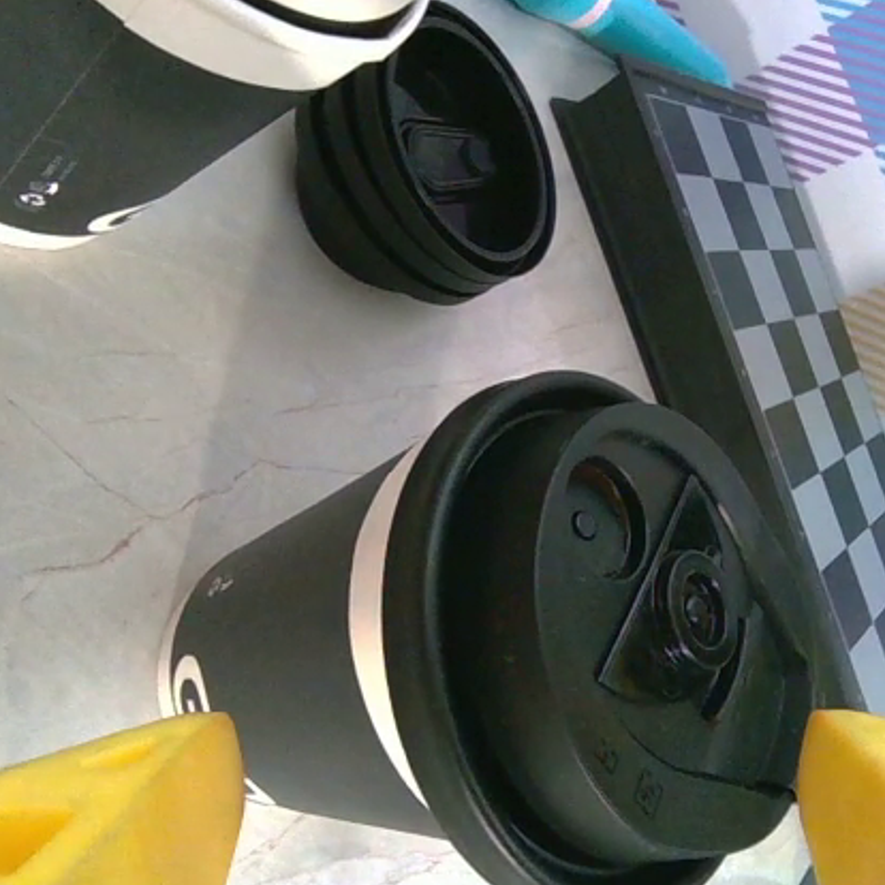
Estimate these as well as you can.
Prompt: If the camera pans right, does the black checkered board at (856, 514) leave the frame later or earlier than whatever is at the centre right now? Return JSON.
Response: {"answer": "later"}

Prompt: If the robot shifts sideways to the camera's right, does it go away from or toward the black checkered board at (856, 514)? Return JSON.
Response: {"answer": "toward"}

